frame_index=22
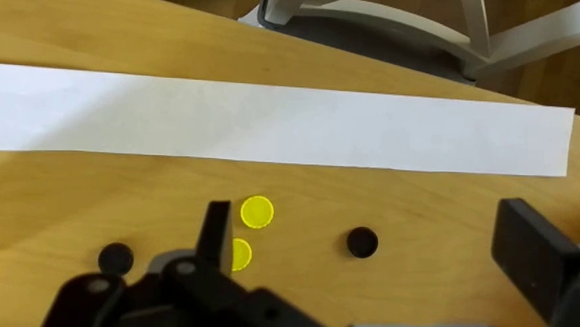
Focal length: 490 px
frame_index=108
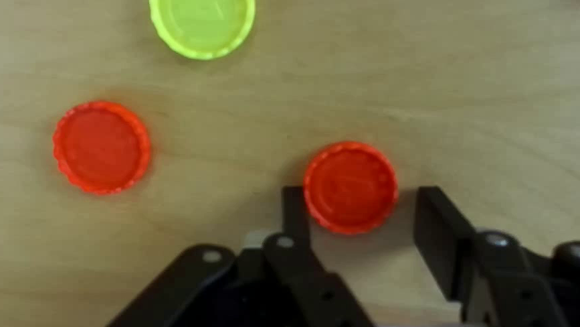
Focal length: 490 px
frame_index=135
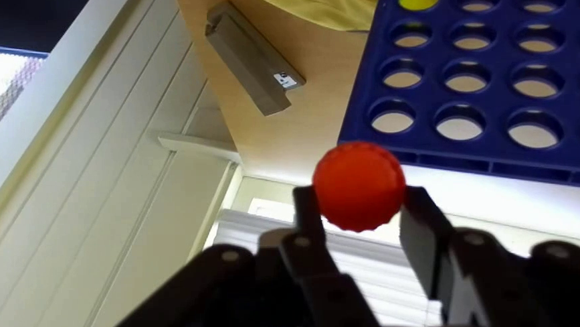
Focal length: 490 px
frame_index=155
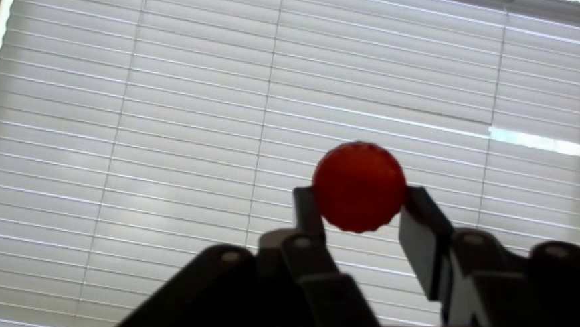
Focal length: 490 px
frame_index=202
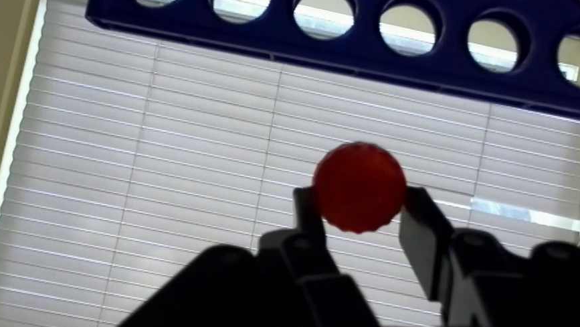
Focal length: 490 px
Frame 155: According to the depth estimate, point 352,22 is 0.710m from the camera.
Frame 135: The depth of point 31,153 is 0.898m.
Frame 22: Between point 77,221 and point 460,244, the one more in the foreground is point 77,221.
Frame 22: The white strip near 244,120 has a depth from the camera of 0.467m.
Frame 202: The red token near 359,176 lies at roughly 0.162m from the camera.
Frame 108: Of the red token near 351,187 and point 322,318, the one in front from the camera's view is point 322,318.
